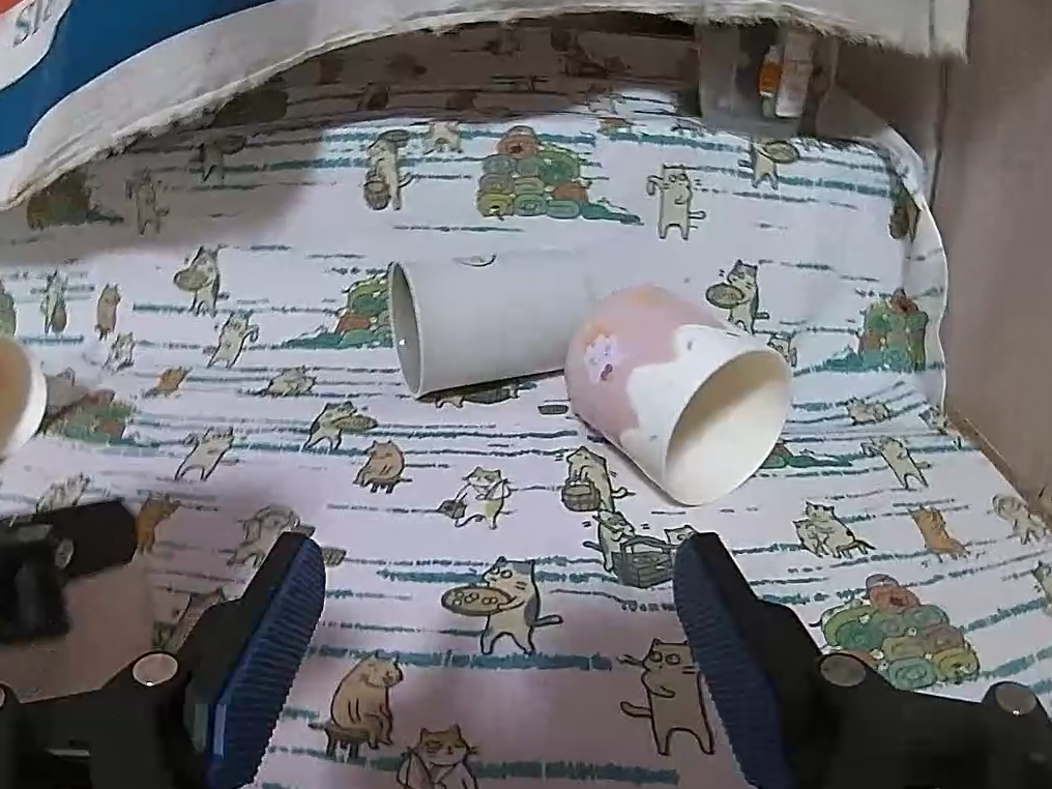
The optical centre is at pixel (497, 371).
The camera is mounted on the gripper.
Give three numbers, x, y, z, in inches: the position of the pink cup relative to the camera, with axes x right, y down, z forward.
(3.0, 0.2, 10.1)
